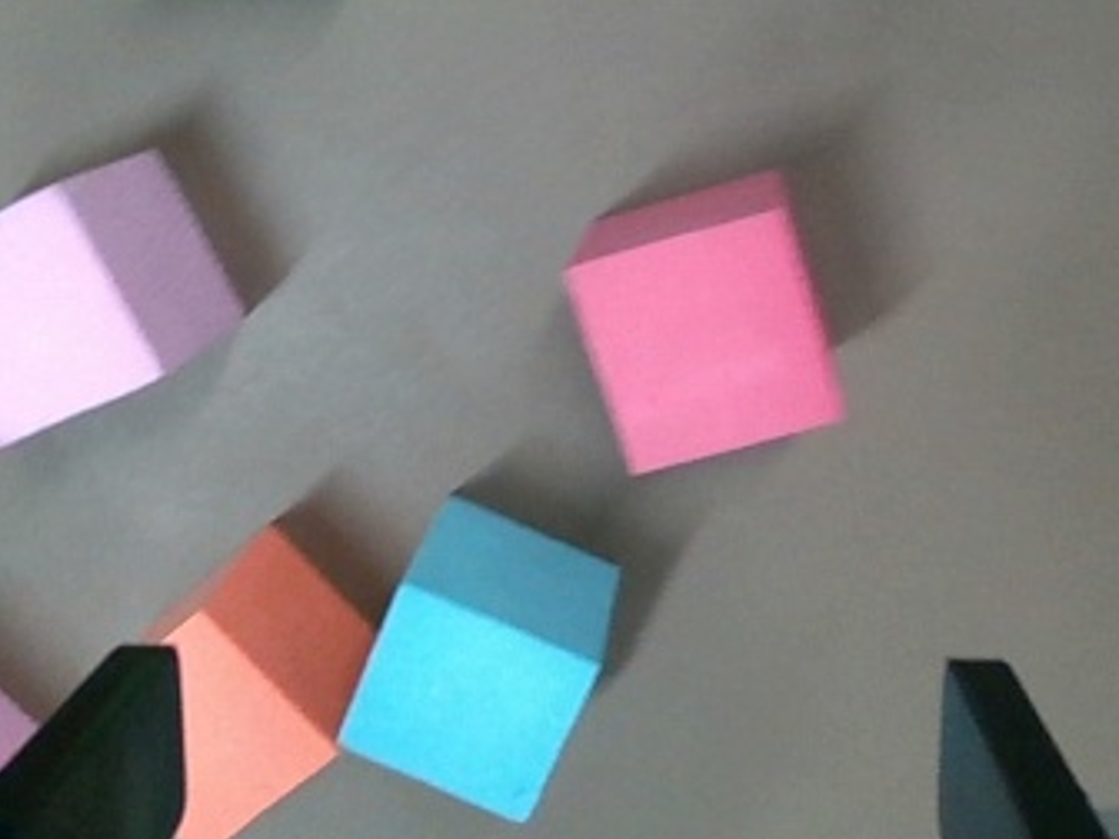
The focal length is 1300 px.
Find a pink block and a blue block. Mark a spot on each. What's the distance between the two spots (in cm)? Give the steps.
Pink block: pixel (691, 287), depth: about 33.7 cm
Blue block: pixel (491, 640), depth: about 36.4 cm
Gap across the image: about 11.5 cm
Depth gap = 36.4 - 33.7 = 2.7 cm
Total distance = sqrt(gap across the image^2 + depth gap^2) = sqrt(11.5^2 + 2.7^2) = 11.8 cm
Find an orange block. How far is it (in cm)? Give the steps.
Pixel: (271, 640)
Edges: (169, 621), (312, 774)
Size in the image = sqrt((312 - 169)^2 + (774 - 621)^2) = 209 px
Real size: about 6.2 cm
Distance = focal length * real size / size in the image = 1300 * 6.2 / 209 = 38.6 cm
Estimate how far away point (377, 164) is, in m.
0.397
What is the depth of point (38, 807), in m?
0.116
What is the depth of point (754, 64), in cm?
38.2
